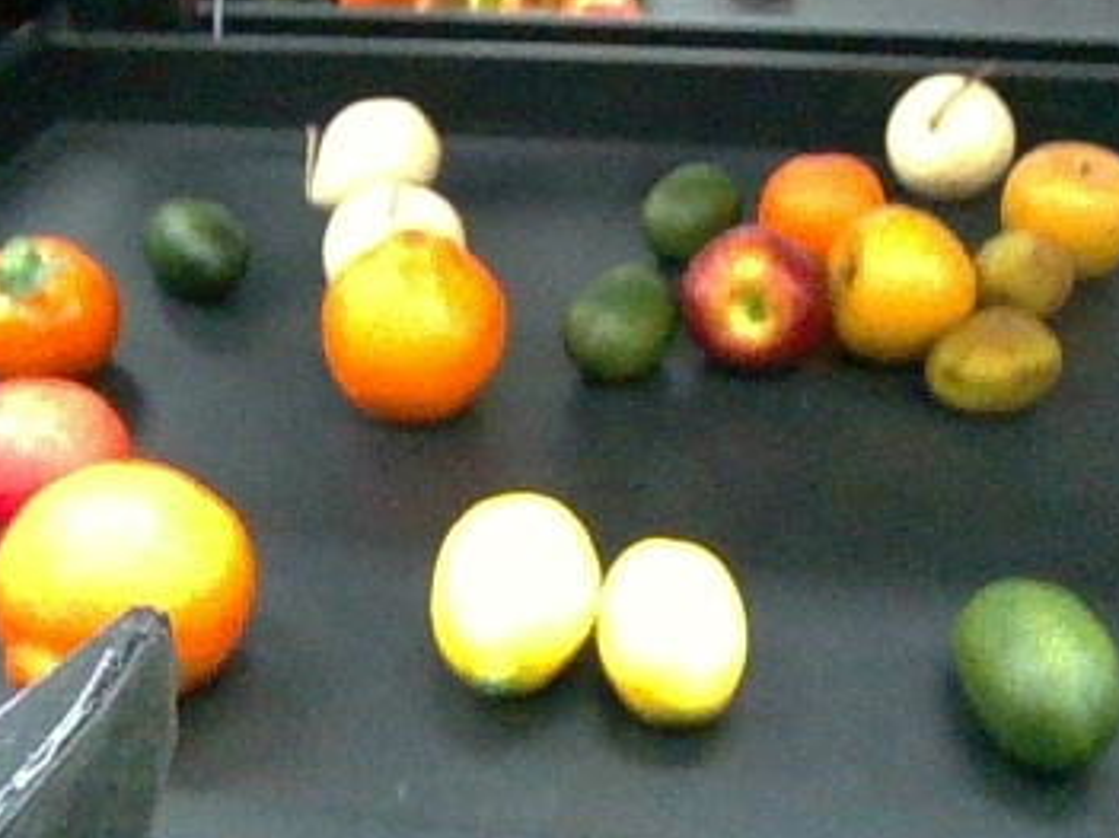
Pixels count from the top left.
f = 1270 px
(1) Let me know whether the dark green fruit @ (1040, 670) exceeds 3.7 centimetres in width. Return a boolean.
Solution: True
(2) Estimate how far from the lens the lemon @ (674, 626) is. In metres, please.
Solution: Somewhere near 0.48 metres.
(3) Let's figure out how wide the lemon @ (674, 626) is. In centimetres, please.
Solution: It measures about 6 centimetres.
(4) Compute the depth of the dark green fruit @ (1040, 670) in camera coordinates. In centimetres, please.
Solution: It's roughly 46 centimetres from the lens.
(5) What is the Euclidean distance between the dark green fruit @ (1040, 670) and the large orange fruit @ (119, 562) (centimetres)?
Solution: My estimate is 34 centimetres.
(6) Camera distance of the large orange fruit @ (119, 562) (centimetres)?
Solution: That's 46 centimetres.
